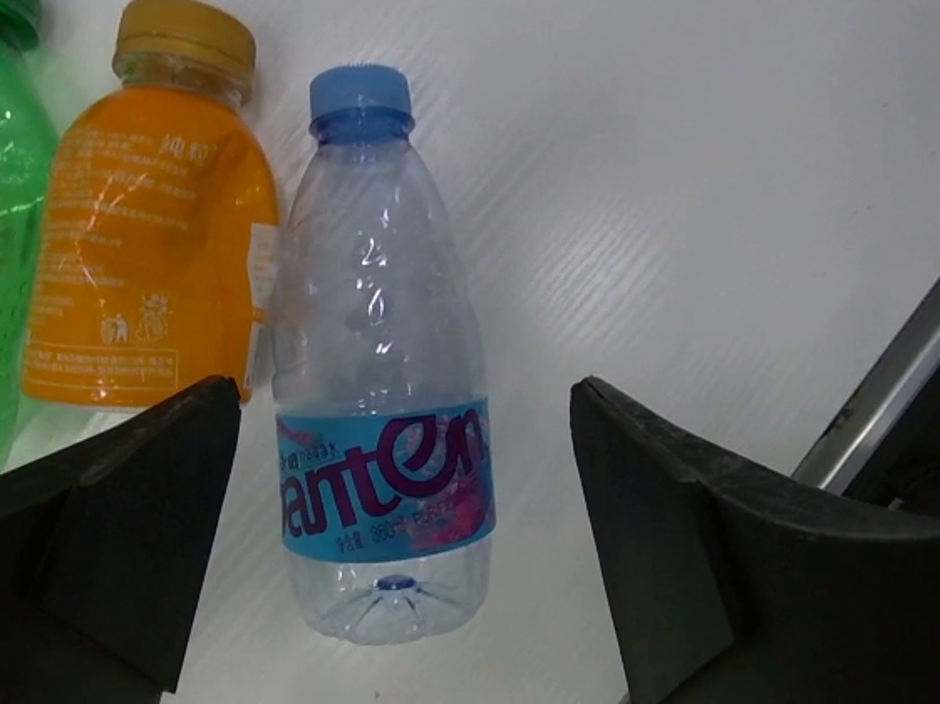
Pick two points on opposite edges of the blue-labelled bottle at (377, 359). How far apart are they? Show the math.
True span ≈ 16.4 cm
Edges: (358, 65), (396, 642)
Apparent span = √((396 − 358)² + (642 − 65)²) = 578 px
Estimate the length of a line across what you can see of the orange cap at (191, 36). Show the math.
True span ≈ 3.7 cm
Edges: (117, 33), (253, 40)
Apparent span = √((253 − 117)² + (40 − 33)²) = 136 px
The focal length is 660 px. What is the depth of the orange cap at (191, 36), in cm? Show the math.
Distance from the camera = focal length × true span ÷ apparent span = 660 × 3.7 ÷ 136 = 18.0 cm
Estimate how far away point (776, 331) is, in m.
0.248
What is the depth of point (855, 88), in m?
0.247
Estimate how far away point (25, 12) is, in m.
0.198
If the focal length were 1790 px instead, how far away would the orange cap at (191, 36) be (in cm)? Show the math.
Distance from the camera = focal length × true span ÷ apparent span = 1790 × 3.7 ÷ 136 = 48.7 cm
